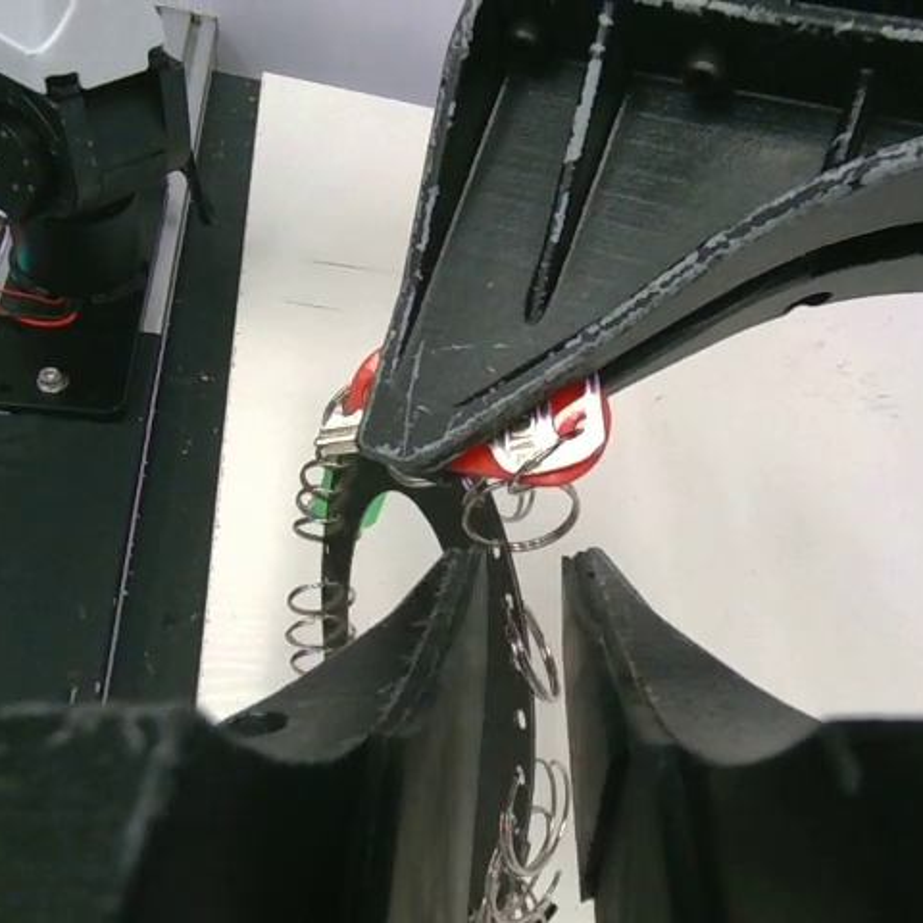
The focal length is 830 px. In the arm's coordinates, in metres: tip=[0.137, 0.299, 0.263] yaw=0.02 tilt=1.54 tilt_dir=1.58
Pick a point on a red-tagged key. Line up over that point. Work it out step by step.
Red-tagged key: at (560, 441)
Spot straight below the gripper: (350, 873)
Error right in the image ≈ 0.000 m
Error up in the image ≈ 0.013 m
Image right, in the arm's axes = (cos(yaw), sin(yaw)) = (cos(0.02), sin(0.02)) = (1.000, 0.020)
Image up, in the arm's axes = (-sin(yaw), cos(yaw)) = (-0.020, 1.000)
Move = error right * image right + error up * image up = 0.000 * (1.000, 0.020) + 0.013 * (-0.020, 1.000) = (0.000, 0.013) m
New position = tip + move = (0.137, 0.299) + (0.000, 0.013) = (0.137, 0.312) m
Distance to move = sqrt(0.000^2 + 0.013^2) = 0.013 m
Lined up before the move (within 0.02 m)? 0.013 < 0.02, so yes
